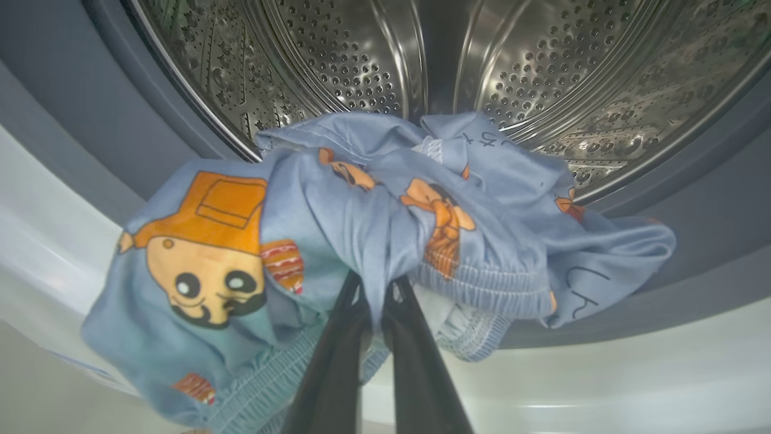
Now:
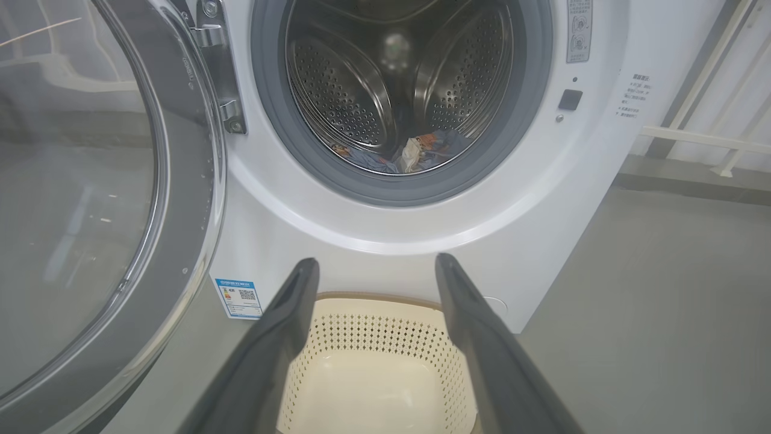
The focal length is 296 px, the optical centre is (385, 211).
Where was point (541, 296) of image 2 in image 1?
out of view
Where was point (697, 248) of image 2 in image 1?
out of view
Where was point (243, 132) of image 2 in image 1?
out of view
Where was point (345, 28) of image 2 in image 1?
out of view
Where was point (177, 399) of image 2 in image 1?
out of view
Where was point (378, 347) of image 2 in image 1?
out of view
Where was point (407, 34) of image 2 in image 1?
out of view
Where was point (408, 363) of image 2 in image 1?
out of view
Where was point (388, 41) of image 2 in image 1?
out of view
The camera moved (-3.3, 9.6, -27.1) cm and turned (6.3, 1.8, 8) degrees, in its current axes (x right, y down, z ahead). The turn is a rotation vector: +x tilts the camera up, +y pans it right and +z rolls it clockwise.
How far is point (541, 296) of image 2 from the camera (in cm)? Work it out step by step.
Same point in image 1: out of view, so can't triangulate
Depth by eye ≈ 47.8 cm
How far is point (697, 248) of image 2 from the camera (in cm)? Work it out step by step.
Same point in image 1: out of view, so can't triangulate
Depth by eye ≈ 84.2 cm
